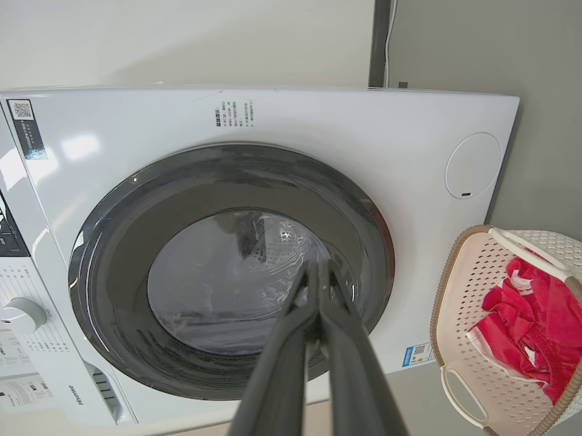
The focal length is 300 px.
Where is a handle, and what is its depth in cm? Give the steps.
Pixel: (516, 244)
Opposite edges: (490, 229), (570, 276)
Span in pixels = sqrt((570 - 490)^2 + (276 - 229)^2) = 93 px
True span: about 10.1 cm
Depth = focal length * true span / span in pixels = 300 * 10.1 / 93 = 32.6 cm
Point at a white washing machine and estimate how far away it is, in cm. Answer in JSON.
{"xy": [144, 201], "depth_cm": 35.6}
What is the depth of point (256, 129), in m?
0.386
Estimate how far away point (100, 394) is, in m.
0.551
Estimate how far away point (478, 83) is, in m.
0.545
